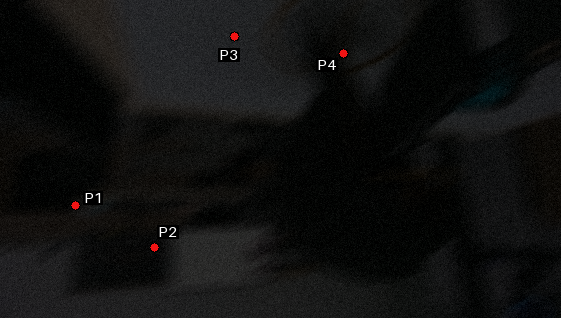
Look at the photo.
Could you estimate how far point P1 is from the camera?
2.17 metres.

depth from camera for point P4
0.32 metres.

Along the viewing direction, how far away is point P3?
0.32 metres.

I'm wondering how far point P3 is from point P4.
0.12 metres.

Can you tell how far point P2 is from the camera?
1.69 metres.

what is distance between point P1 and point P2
0.96 metres.

